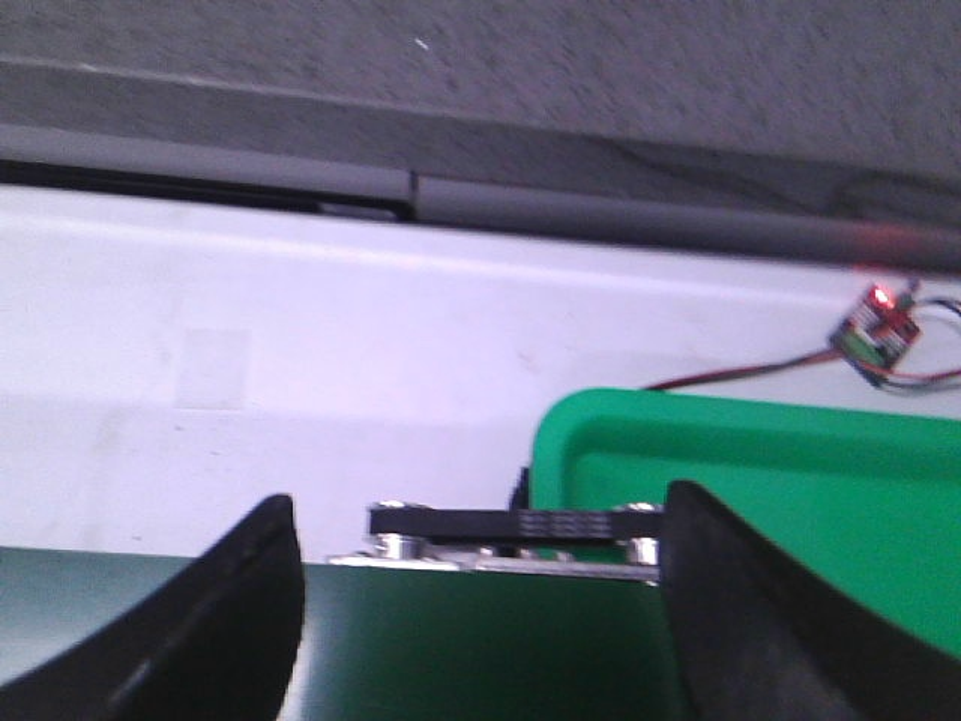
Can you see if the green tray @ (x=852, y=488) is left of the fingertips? Nope.
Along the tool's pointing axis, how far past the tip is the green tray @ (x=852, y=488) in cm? About 21.2cm.
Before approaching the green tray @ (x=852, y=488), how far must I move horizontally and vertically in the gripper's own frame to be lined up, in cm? Right 17.5cm, then down 11.9cm.
